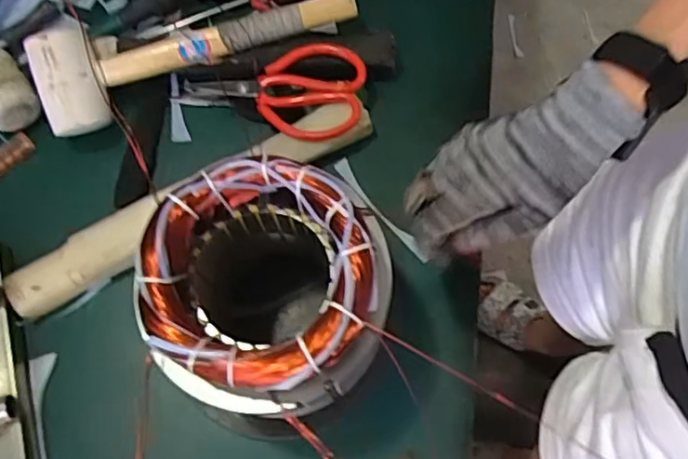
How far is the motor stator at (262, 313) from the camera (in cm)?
43.9
